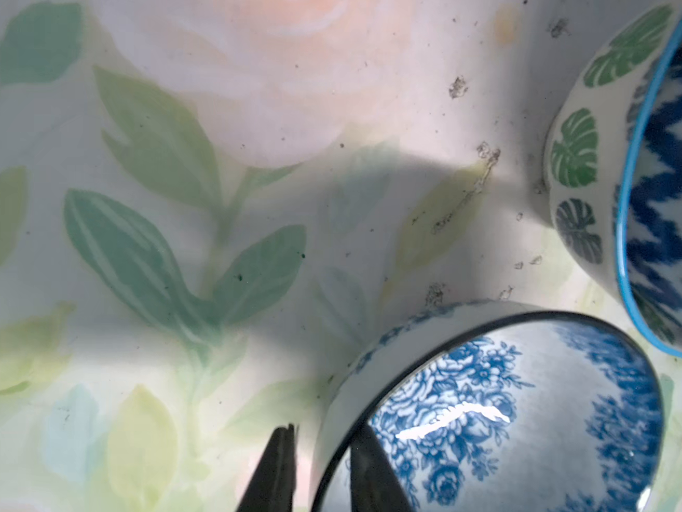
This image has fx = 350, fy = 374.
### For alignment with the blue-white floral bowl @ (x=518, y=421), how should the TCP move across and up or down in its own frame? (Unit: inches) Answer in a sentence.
To line the gripper up with the blue-white floral bowl @ (x=518, y=421) in its own frame, it should move 3.0 in right and 1.3 in down.

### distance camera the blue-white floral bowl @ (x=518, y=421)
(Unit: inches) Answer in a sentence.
The range from the camera to the blue-white floral bowl @ (x=518, y=421) is 5.3 in.

